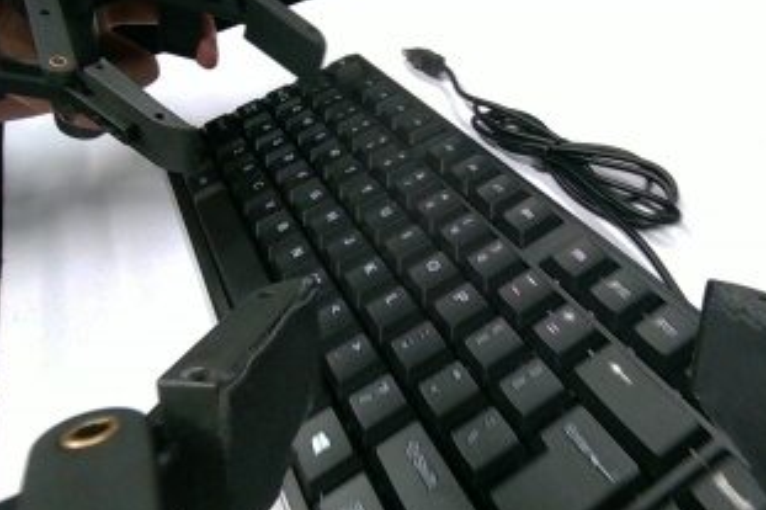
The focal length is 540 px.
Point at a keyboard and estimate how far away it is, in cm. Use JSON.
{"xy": [506, 442], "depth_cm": 14.0}
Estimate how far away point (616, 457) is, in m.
0.131
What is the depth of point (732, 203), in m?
0.208
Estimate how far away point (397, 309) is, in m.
0.178
